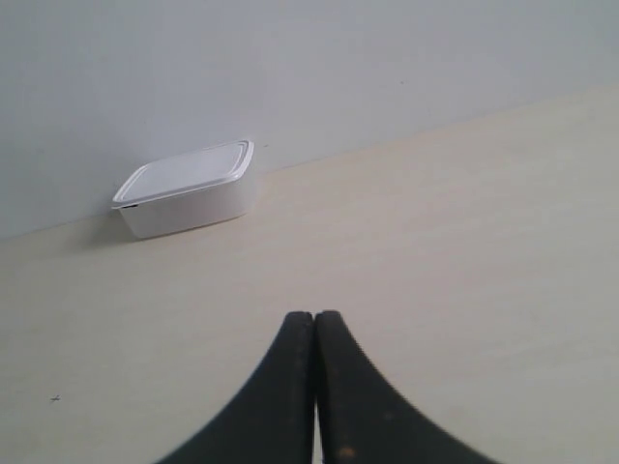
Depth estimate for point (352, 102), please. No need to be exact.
0.68 m

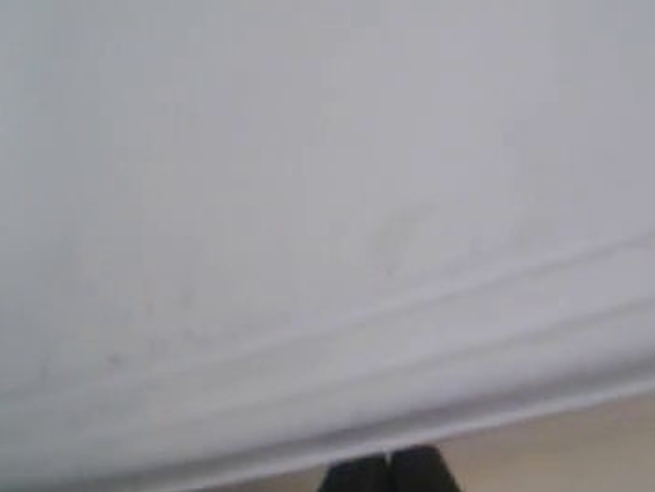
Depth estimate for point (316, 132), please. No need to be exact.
0.18 m

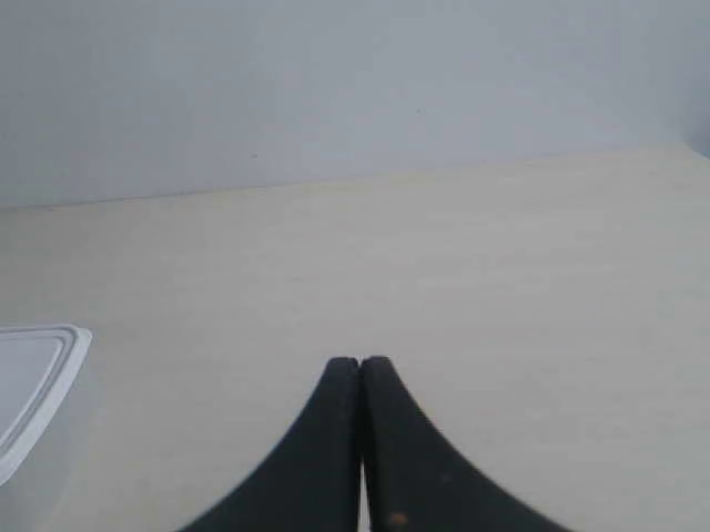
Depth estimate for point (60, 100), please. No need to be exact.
0.66 m

